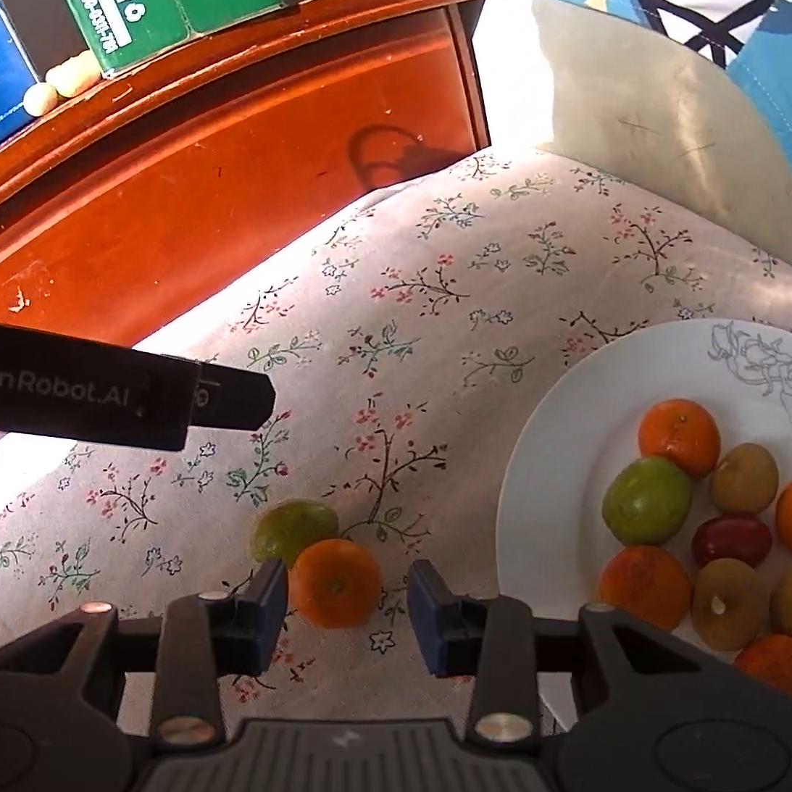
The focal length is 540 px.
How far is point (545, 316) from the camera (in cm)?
25.3
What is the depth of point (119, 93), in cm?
24.1
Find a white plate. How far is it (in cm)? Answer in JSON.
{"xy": [569, 422], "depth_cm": 19.9}
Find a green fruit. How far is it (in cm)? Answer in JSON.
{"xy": [294, 527], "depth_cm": 20.3}
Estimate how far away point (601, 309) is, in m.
0.245
